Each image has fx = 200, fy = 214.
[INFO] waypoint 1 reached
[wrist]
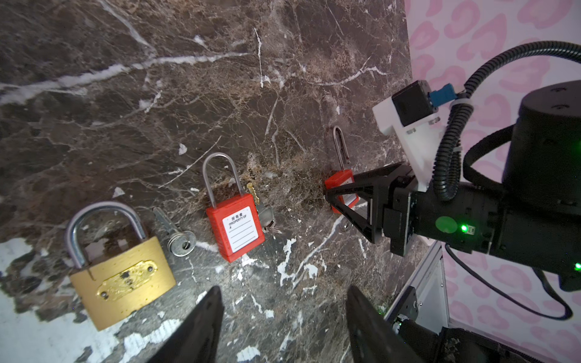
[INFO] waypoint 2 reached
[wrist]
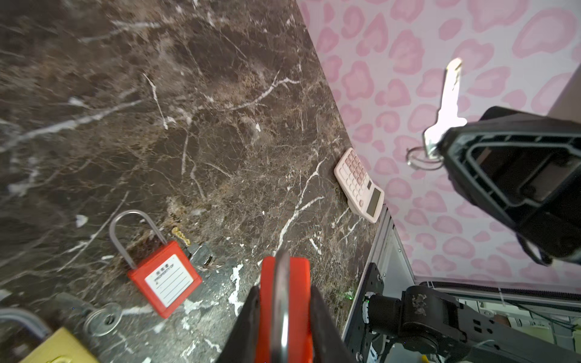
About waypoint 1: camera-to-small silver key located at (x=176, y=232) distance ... 16.4 centimeters
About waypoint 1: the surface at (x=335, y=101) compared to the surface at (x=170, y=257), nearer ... The surface at (x=170, y=257)
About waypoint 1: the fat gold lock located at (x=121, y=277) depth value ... 13.0 centimeters
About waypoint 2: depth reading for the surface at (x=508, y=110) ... 15.7 centimeters
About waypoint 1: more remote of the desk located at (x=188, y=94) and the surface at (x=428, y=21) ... The surface at (x=428, y=21)
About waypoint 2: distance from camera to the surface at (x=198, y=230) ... 21.7 centimeters
